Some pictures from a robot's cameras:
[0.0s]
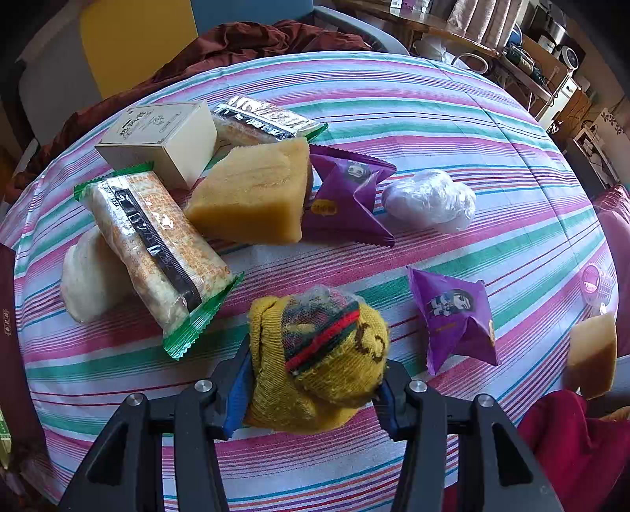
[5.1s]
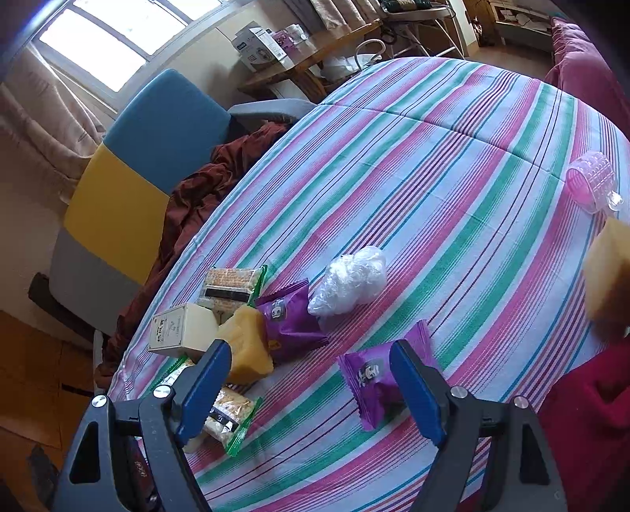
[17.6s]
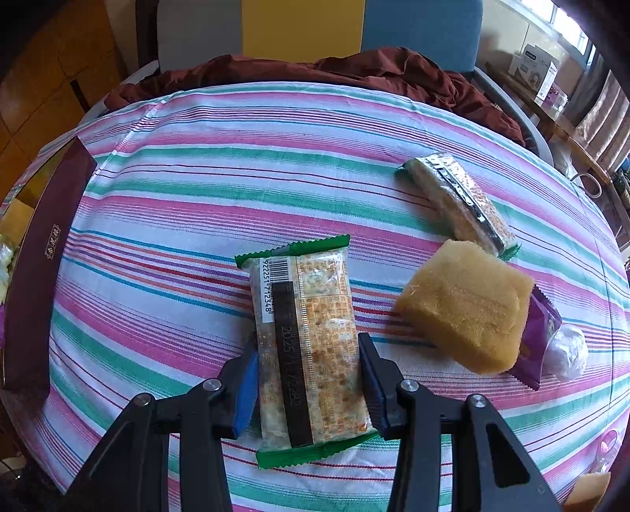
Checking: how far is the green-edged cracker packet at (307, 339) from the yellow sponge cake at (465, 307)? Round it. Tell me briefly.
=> ~3 in
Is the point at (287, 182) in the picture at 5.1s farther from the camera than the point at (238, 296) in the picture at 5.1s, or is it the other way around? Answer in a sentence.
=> It's the point at (287, 182) in the picture at 5.1s.
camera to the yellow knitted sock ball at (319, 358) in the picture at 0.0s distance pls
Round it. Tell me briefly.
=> Estimated at 3 in.
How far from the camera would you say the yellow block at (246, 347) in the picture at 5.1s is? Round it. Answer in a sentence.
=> Its depth is about 7 in.
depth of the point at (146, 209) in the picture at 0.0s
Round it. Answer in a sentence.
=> The camera is 4 in from the point at (146, 209) in the picture at 0.0s.
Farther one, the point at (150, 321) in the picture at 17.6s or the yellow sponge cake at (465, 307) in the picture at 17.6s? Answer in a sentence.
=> The farther one is the point at (150, 321) in the picture at 17.6s.
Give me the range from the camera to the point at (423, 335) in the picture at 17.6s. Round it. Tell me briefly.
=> Somewhere near 5 in.
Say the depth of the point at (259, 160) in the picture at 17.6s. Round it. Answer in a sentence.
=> It's 7 in away.
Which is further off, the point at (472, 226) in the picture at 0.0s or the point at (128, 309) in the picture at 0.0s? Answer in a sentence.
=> The more distant is the point at (472, 226) in the picture at 0.0s.
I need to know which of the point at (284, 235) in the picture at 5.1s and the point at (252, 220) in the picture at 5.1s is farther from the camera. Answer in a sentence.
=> I'd go with the point at (252, 220) in the picture at 5.1s.
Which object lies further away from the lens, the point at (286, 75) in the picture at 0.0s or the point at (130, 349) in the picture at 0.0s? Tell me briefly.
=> Looks like the point at (286, 75) in the picture at 0.0s.
